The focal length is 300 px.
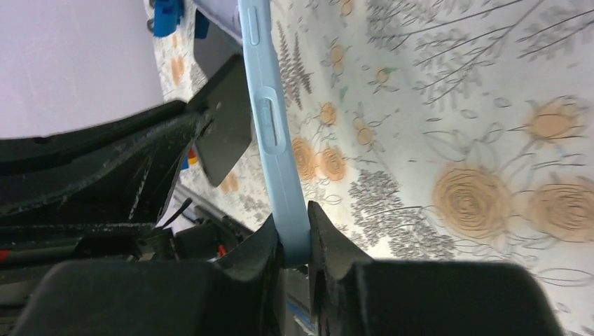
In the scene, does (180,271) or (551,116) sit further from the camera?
(551,116)

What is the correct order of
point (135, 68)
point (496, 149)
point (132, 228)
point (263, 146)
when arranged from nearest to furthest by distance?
point (263, 146) < point (496, 149) < point (132, 228) < point (135, 68)

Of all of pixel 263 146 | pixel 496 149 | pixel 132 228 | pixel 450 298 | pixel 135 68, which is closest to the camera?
pixel 450 298

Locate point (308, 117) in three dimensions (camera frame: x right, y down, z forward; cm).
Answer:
(0.7, -4.5, 25.3)

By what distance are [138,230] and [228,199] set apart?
0.847 feet

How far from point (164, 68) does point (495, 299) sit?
64.0cm

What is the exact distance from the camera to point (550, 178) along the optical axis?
0.423 feet

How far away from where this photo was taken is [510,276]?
0.107ft

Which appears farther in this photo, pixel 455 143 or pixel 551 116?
pixel 455 143

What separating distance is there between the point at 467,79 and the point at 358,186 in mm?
103

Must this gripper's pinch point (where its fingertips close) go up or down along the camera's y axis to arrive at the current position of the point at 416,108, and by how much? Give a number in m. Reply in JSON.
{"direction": "up", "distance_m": 0.054}

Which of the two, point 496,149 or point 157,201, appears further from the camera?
point 157,201

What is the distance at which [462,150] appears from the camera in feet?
0.513

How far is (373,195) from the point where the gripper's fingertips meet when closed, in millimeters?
84

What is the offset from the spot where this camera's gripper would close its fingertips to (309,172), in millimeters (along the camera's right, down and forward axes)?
(9, -17, 121)

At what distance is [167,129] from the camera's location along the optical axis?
7.30 inches

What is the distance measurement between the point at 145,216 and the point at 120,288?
0.190 meters

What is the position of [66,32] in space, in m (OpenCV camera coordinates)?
(-0.465, -0.277, 0.596)

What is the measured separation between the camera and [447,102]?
0.514 feet

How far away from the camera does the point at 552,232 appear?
0.436 ft

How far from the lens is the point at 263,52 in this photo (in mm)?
117

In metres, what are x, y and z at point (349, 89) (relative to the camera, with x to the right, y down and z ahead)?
(0.034, -0.057, 0.209)

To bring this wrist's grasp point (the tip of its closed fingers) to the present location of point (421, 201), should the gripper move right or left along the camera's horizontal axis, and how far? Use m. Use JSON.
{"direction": "right", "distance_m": 0.075}

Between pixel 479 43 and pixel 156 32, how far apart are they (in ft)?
1.341

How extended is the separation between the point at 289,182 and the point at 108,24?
28.95 inches

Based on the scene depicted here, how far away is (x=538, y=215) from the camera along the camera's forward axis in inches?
5.34

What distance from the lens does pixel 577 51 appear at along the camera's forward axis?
11.3cm
